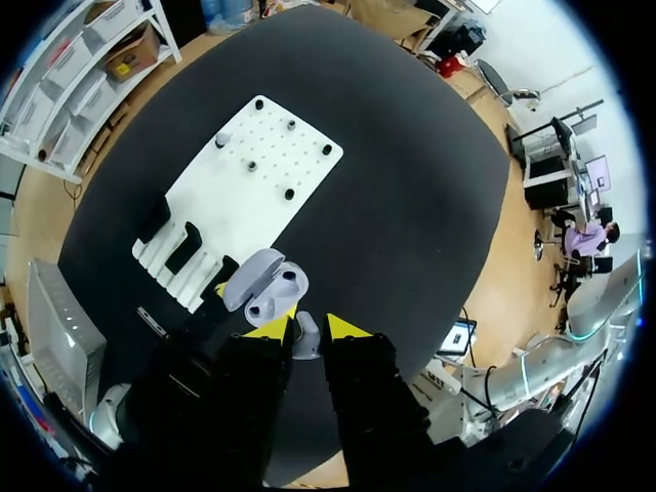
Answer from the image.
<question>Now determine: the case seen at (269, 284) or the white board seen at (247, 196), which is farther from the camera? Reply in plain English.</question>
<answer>Between the case seen at (269, 284) and the white board seen at (247, 196), the more distant from the lens is the white board.</answer>
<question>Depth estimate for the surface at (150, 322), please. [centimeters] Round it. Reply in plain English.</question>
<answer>In camera coordinates, the surface at (150, 322) has a depth of 12 cm.</answer>
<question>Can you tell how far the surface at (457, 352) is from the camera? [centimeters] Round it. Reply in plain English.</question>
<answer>Along the camera's viewing axis, the surface at (457, 352) is 74 cm out.</answer>
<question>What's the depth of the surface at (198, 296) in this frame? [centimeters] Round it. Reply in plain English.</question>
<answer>The range from the camera to the surface at (198, 296) is 24 cm.</answer>
